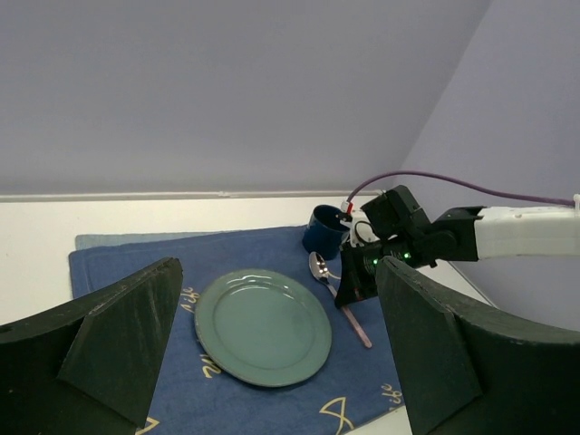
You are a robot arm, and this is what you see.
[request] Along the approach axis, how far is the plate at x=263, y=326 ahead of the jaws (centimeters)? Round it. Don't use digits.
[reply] Fourteen centimetres
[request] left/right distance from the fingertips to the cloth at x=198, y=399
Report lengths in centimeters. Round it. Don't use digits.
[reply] Eleven centimetres to the left
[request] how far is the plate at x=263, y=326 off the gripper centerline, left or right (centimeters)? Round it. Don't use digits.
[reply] Four centimetres to the left
